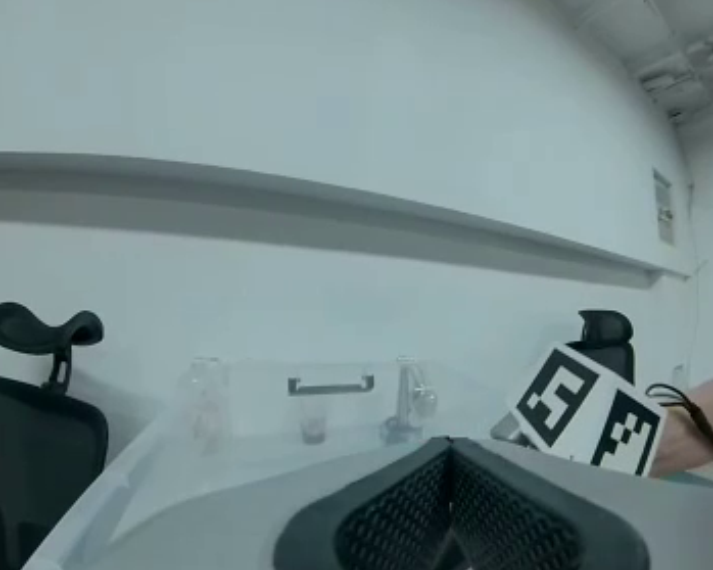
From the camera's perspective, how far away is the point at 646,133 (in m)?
1.344

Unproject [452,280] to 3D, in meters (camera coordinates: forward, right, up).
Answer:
(1.132, 0.360, 0.017)

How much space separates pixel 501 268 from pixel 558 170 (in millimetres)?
517

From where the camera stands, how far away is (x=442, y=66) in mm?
984

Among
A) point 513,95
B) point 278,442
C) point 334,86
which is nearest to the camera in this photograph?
point 278,442

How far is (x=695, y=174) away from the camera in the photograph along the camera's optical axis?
1.409 m

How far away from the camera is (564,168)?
3.660 ft

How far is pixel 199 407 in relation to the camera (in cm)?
80.5

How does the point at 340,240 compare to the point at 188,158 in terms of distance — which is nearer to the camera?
the point at 188,158

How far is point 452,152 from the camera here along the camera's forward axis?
0.981 metres

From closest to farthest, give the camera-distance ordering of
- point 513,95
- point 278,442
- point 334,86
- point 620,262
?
point 278,442 → point 334,86 → point 513,95 → point 620,262

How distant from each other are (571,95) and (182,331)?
1.906 meters

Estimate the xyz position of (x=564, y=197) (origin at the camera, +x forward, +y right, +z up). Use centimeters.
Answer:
(110.9, 87.8, 39.8)

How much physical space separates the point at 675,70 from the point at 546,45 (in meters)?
1.139

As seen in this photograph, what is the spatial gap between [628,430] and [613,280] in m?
1.851

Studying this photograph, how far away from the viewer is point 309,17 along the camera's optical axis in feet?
2.875

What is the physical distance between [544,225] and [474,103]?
1.825 feet

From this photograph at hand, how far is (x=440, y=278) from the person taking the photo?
3.678 feet

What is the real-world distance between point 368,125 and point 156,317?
852 mm

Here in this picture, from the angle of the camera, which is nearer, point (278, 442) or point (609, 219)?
point (278, 442)

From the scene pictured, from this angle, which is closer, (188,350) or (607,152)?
(188,350)

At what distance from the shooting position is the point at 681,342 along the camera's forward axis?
5.047ft

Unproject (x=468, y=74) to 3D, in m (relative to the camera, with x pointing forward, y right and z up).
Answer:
(1.010, 0.388, 0.823)
